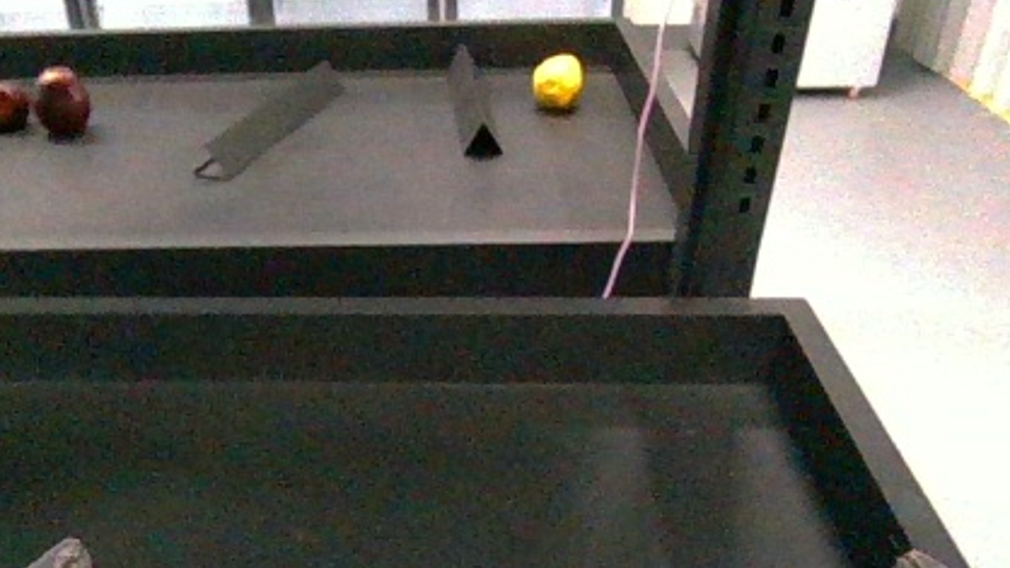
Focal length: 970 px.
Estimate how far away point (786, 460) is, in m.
0.720
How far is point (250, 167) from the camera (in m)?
1.171
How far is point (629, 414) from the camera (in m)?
0.774
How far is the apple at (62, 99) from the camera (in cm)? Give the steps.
Real size ~ 9.0 cm
Edge pixels: (62, 66), (62, 136)
Size in the image = 136 - 66 = 70 px
Distance = focal length * real size / size in the image = 970 * 9.0 / 70 = 124.7 cm
